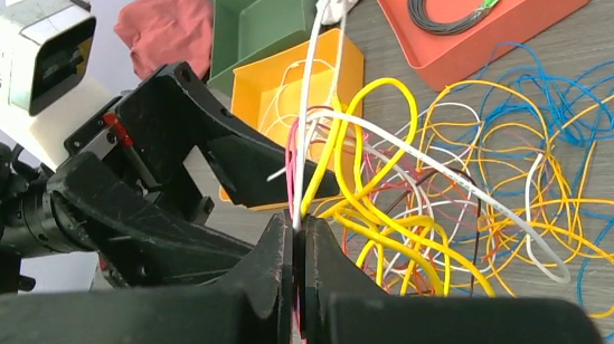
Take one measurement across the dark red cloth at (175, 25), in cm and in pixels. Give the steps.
Actual size ~ 16.8 cm
Endpoints: (114, 27), (211, 25)
Size in pixels = sqrt((211 - 114)**2 + (27 - 25)**2) = 97 px
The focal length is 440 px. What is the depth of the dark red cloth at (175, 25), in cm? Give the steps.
Depth = focal length * actual size / size in pixels = 440 * 16.8 / 97 = 76.2 cm
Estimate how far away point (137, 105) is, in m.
0.228
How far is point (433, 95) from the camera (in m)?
0.497
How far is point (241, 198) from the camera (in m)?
0.283
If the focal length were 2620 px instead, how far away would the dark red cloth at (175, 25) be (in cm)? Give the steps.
Depth = focal length * actual size / size in pixels = 2620 * 16.8 / 97 = 453.8 cm
